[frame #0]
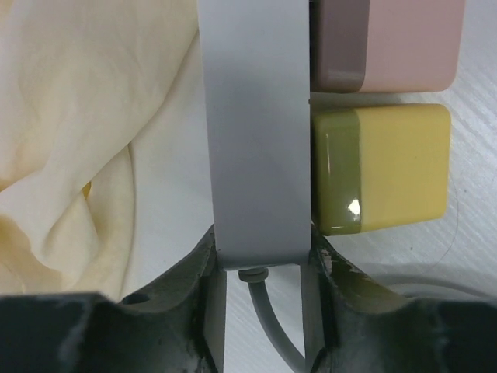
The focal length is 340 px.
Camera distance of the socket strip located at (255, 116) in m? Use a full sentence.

The camera is separated from the socket strip located at (255, 116) by 0.094 meters.

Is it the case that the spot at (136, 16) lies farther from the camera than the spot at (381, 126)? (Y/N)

Y

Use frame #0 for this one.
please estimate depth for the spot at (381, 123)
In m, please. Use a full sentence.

The camera is separated from the spot at (381, 123) by 0.099 meters.

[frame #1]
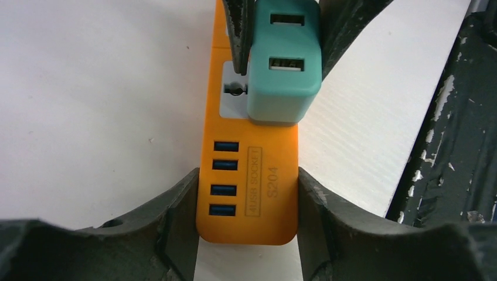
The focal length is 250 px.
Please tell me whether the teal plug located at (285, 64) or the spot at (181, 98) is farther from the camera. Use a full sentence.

Out of the teal plug located at (285, 64) and the spot at (181, 98), the one further from the camera is the spot at (181, 98).

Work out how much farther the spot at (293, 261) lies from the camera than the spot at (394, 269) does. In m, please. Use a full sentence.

From the viewpoint, the spot at (293, 261) is farther than the spot at (394, 269) by approximately 0.097 meters.

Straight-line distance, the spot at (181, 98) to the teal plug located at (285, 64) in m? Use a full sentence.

The spot at (181, 98) and the teal plug located at (285, 64) sit about 0.093 meters from each other.

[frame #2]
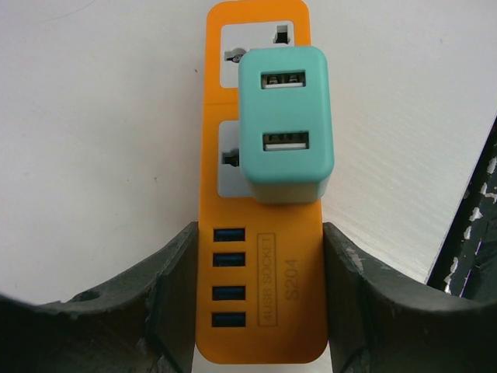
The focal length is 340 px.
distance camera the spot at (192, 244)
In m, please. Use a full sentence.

The depth of the spot at (192, 244) is 0.119 meters.

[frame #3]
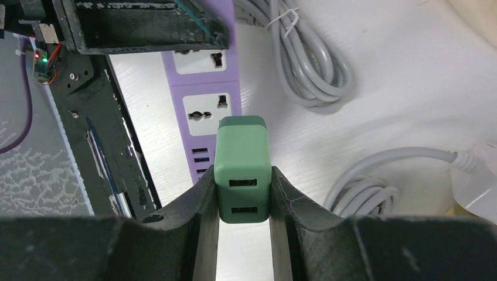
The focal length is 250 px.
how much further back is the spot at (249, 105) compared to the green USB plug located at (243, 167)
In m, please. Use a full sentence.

Measured from the camera, the spot at (249, 105) sits behind the green USB plug located at (243, 167) by 0.149 meters.

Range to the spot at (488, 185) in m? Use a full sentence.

The spot at (488, 185) sits 0.153 meters from the camera.

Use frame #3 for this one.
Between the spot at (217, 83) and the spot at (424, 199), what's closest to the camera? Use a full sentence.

Of the two, the spot at (217, 83) and the spot at (424, 199), the one nearest the camera is the spot at (217, 83).

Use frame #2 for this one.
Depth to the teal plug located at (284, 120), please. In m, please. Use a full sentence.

The teal plug located at (284, 120) is at a depth of 0.089 meters.

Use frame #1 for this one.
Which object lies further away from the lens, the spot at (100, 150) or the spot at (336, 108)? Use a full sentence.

Of the spot at (100, 150) and the spot at (336, 108), the more remote from the camera is the spot at (336, 108).

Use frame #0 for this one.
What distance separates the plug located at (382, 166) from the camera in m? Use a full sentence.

From where the picture was taken, the plug located at (382, 166) is about 0.102 meters away.

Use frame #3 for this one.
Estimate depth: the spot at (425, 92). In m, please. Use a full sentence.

Looking through the camera, the spot at (425, 92) is about 0.202 meters away.

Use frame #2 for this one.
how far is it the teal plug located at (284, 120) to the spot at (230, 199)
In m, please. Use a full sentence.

Going straight from the teal plug located at (284, 120) to the spot at (230, 199) covers 0.052 meters.

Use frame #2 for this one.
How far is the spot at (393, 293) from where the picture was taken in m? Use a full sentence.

The spot at (393, 293) is at a depth of 0.071 meters.

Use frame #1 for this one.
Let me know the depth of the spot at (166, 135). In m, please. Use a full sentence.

The spot at (166, 135) appears at a camera distance of 0.157 meters.

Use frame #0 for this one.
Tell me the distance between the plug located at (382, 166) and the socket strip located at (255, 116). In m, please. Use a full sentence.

Taking depth into account, the plug located at (382, 166) and the socket strip located at (255, 116) are 0.043 meters apart.

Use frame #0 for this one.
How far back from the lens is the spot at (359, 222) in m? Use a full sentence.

The depth at the spot at (359, 222) is 0.106 meters.

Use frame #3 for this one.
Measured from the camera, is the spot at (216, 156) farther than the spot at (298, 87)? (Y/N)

N

